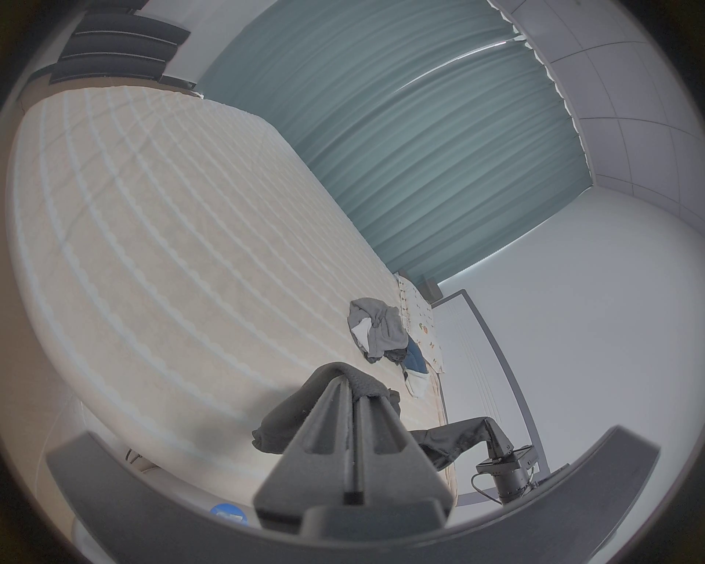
Q: Could you work out the distance between the surface at (240, 290) and the surface at (337, 266)? Report lengths in millimeters. No need to be exact. Digits only.
A: 471
Q: How far is it from the surface at (277, 172) over to the surface at (249, 288)? Report lengths in millimeters. No need to be exact. Digits only.
A: 646
Q: If I drew a straight line from the surface at (440, 348) to the surface at (200, 368), how long would it be? Report lengths in millimeters. No need to be exact. Digits only.
A: 1389
Q: If I'm looking through this camera, how far away is the surface at (249, 288)? Report lengths in millimeters. No need to be exact. Digits only.
A: 375
